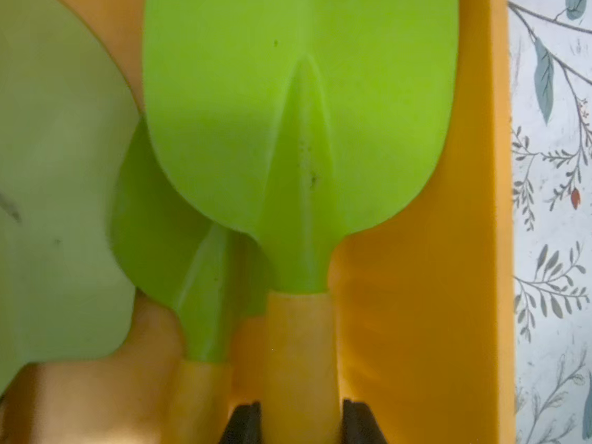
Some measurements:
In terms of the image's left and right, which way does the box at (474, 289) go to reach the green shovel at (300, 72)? Left.
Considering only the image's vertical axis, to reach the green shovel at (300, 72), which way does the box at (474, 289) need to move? Up.
